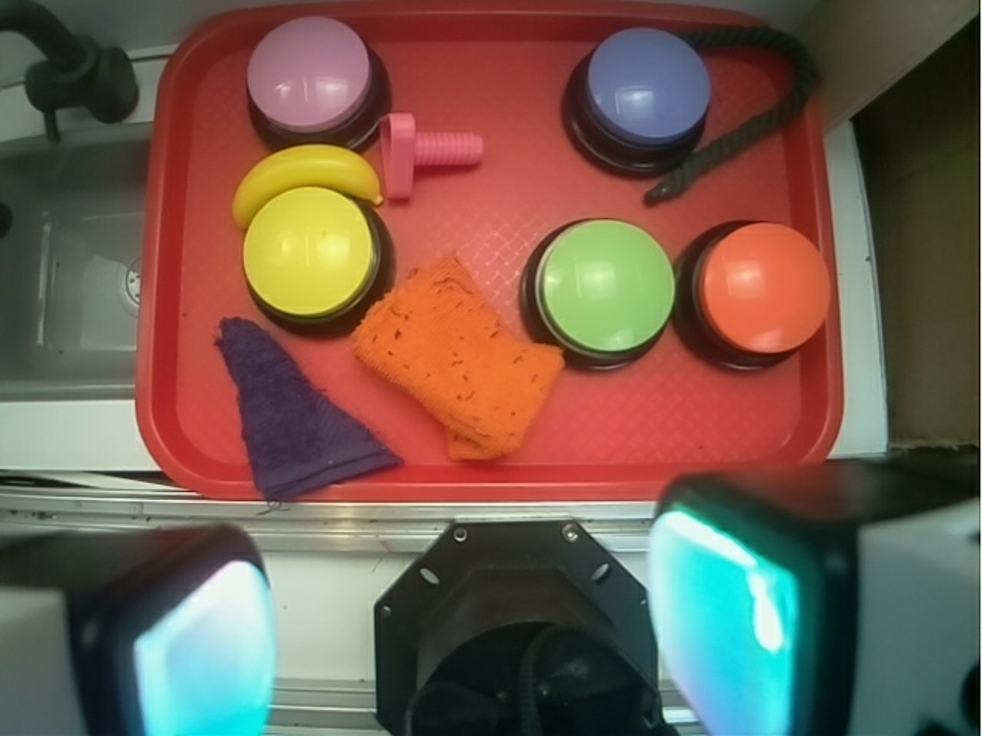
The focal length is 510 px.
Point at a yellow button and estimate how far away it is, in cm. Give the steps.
Location: (310, 253)
Edge pixels: (312, 187), (312, 325)
Span in the image = 325 - 187 = 138 px
Actual span ≈ 7.4 cm
Distance from the camera = focal length × actual span / span in the image = 510 × 7.4 / 138 = 27.3 cm
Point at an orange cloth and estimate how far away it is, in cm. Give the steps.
Location: (458, 354)
Edge pixels: (391, 290), (530, 428)
Span in the image = √((530 - 391)² + (428 - 290)²) = 196 px
Actual span ≈ 10.1 cm
Distance from the camera = focal length × actual span / span in the image = 510 × 10.1 / 196 = 26.3 cm
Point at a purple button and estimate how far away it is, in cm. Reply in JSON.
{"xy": [645, 88], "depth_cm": 27.9}
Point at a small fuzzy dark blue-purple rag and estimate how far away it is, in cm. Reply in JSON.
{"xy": [293, 413], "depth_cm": 27.5}
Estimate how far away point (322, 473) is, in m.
0.273
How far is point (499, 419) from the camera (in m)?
0.257
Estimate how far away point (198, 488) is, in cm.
27.9
